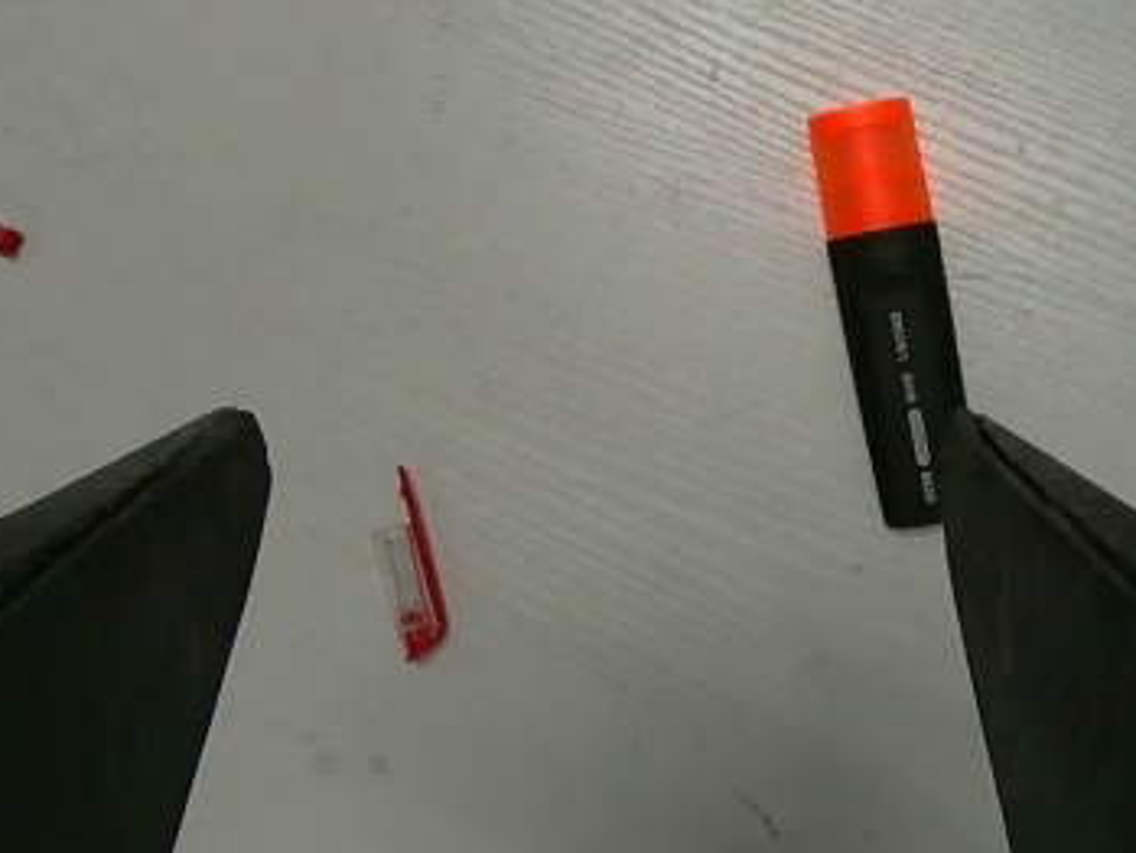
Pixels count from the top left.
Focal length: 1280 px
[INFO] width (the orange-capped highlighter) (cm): 2.6
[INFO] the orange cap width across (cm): 2.5
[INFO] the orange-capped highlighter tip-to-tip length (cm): 10.4
